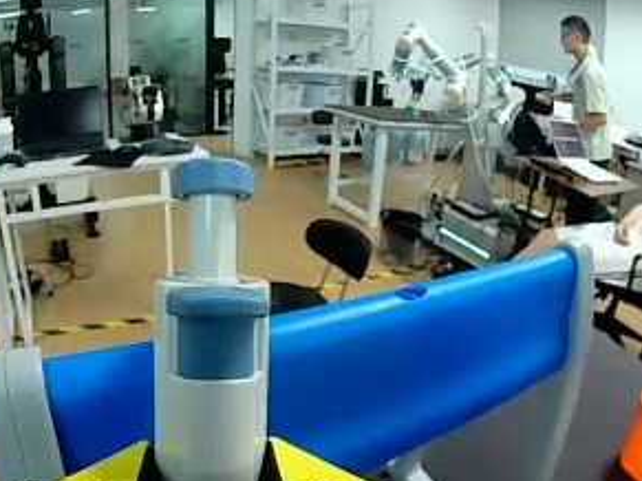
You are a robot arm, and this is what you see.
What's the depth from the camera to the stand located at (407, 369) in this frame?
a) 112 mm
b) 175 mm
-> b
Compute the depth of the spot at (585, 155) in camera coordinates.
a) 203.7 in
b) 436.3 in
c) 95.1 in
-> c
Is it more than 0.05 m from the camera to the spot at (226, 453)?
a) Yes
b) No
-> a
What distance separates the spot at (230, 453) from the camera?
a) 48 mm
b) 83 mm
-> b
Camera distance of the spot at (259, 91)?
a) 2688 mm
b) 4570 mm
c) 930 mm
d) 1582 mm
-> b
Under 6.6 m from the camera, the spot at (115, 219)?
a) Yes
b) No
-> a
